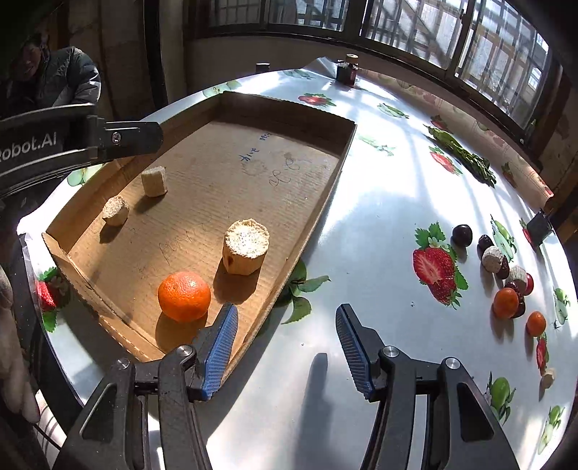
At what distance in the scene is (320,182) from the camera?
211 mm

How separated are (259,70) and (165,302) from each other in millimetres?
1206

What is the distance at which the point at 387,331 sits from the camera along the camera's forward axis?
13.9cm

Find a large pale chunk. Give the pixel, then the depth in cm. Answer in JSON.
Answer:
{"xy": [246, 251], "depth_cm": 13.1}

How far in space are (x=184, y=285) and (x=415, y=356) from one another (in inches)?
6.44

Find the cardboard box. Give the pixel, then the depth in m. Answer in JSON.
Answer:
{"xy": [336, 174], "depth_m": 0.200}

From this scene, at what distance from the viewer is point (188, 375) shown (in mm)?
63

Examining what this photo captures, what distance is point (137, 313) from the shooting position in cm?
12.5

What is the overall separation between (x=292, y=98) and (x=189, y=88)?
179.8 cm

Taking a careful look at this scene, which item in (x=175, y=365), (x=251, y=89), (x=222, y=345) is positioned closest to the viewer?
(x=175, y=365)

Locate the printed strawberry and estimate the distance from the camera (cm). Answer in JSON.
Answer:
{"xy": [435, 269], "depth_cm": 17.2}

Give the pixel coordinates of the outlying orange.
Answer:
[535,323]

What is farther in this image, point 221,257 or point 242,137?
point 242,137

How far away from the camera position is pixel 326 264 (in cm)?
16.4

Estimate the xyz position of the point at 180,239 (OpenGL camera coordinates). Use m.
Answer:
(-0.082, 0.008, -0.159)

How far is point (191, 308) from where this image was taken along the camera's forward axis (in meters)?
0.113

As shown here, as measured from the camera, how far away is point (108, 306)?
0.402 feet

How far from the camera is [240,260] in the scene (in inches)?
5.25

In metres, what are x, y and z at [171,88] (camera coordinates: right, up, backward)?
(-0.915, 1.300, -1.254)

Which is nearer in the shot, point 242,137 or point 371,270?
point 371,270

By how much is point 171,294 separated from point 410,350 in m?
0.164

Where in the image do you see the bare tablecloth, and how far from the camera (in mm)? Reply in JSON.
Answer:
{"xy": [379, 224], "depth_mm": 192}
